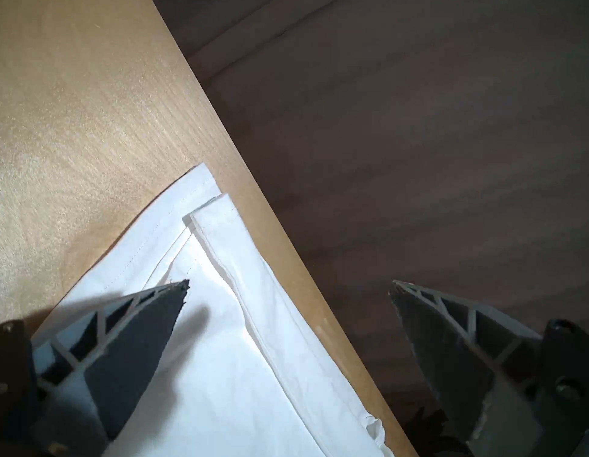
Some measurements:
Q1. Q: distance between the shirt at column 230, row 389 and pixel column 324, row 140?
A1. The distance of the shirt at column 230, row 389 from pixel column 324, row 140 is about 69.5 centimeters.

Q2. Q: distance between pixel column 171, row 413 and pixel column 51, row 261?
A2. The distance of pixel column 171, row 413 from pixel column 51, row 261 is about 11.0 centimeters.

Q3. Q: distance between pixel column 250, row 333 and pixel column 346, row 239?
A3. The distance of pixel column 250, row 333 from pixel column 346, row 239 is about 73.5 centimeters.

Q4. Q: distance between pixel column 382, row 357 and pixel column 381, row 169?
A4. The distance of pixel column 382, row 357 from pixel column 381, row 169 is about 83.0 centimeters.

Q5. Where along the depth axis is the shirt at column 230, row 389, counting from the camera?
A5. Seen from the camera, the shirt at column 230, row 389 lies at a depth of 20.8 centimeters.

